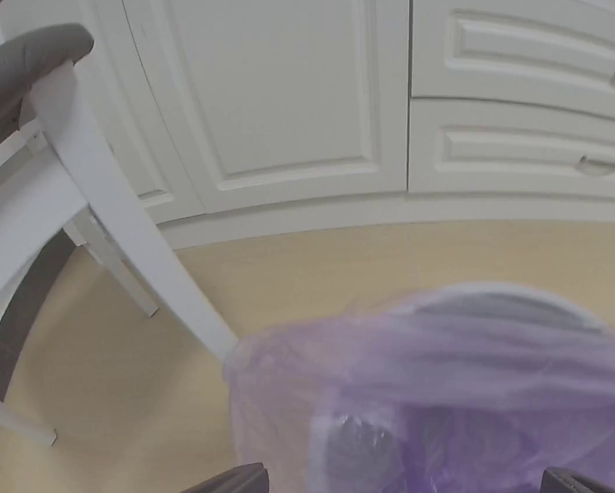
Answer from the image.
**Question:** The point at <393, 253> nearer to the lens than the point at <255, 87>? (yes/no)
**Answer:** no

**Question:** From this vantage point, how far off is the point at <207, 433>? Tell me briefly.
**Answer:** Roughly 38.9 cm from the viewpoint.

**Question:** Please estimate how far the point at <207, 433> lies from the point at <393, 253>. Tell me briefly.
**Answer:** About 44.1 cm apart.

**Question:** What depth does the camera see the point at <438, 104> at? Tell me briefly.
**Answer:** It's roughly 44.9 cm from the lens.

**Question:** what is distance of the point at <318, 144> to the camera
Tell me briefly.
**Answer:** It's about 53.1 cm away.

